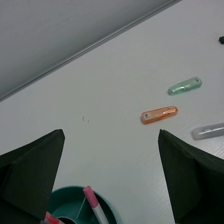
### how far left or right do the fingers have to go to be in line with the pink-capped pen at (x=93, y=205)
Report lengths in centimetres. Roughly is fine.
Left 3 cm.

